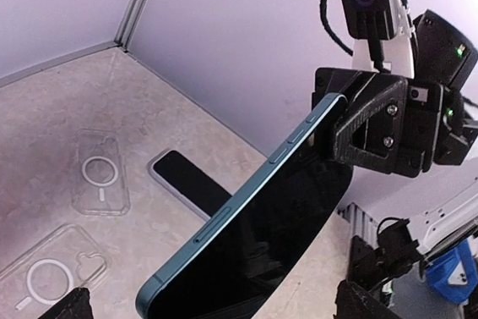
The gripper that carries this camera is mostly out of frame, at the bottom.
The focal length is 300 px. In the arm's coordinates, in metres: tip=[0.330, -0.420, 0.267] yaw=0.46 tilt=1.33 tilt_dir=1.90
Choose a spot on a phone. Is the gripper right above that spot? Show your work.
Phone: pixel (215, 283)
Going straight down, the gripper lands at: (197, 316)
Gap right in the picture ≈ 0.004 m
Gap up in the picture ≈ 0.012 m
Picture right, in the arm's axes = (cos(yaw), sin(yaw)) = (cos(0.46), sin(0.46)) = (0.896, 0.444)
Picture up, in the arm's axes = (-sin(yaw), cos(yaw)) = (-0.444, 0.896)
Move = gap right × picture right + gap up × picture up = 0.004 × (0.896, 0.444) + 0.012 × (-0.444, 0.896) = (-0.002, 0.013) m
New position = tip + move = (0.330, -0.420) + (-0.002, 0.013) = (0.328, -0.407) m
Distance to move = √((-0.002)² + 0.013²) = 0.013 m
Lined up (within 0.02 m)? 0.013 < 0.02, so yes
